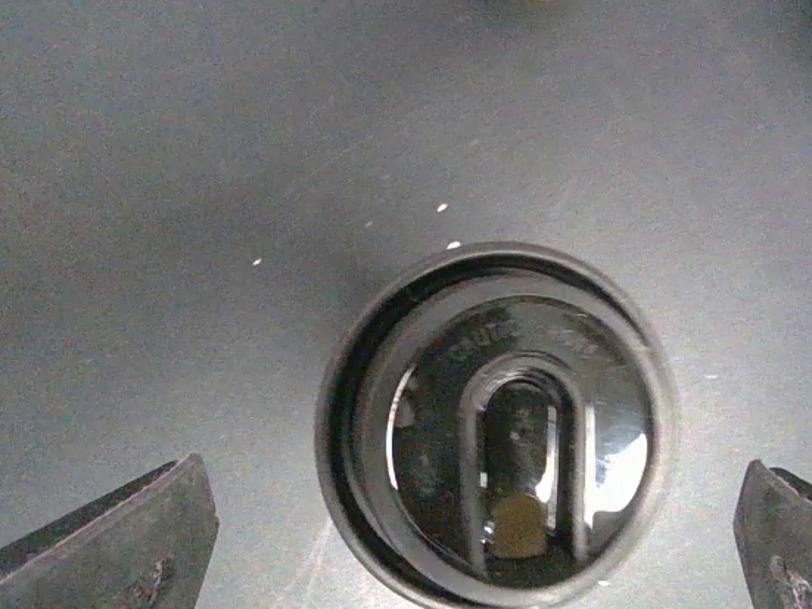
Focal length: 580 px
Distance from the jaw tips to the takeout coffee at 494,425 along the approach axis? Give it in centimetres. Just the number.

3.0

